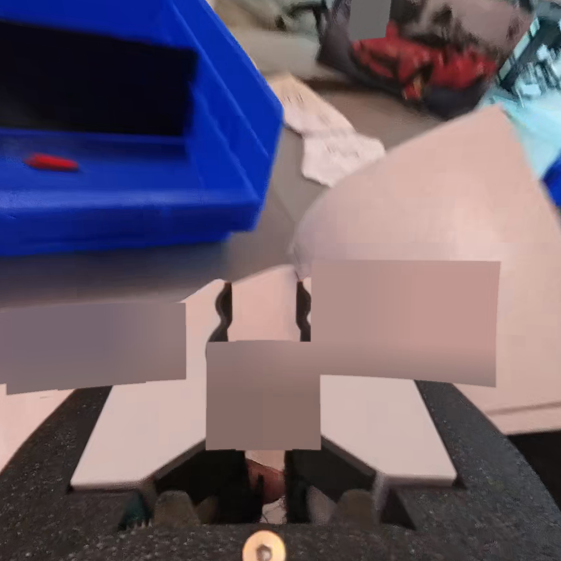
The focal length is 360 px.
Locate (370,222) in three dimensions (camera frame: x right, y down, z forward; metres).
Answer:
(0.037, -0.023, 0.153)

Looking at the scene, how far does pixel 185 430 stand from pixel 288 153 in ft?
1.20

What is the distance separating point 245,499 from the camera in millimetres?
155

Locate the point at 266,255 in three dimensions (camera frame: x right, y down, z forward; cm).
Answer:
(-1.3, -1.8, 28.1)

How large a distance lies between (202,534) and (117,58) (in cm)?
32.1

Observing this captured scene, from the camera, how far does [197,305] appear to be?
10.9 cm

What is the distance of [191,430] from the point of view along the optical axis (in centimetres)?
6.9

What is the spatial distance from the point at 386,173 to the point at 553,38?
184.61 inches

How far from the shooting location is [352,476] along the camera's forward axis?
6.4 centimetres

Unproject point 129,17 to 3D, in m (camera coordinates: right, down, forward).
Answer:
(-0.153, -0.259, 0.369)

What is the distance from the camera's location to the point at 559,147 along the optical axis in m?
3.09

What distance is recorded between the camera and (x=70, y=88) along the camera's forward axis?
275 mm

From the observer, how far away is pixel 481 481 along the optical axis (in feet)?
0.20

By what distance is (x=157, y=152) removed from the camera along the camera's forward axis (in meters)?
0.32

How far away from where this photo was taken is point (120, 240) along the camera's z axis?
0.718 feet
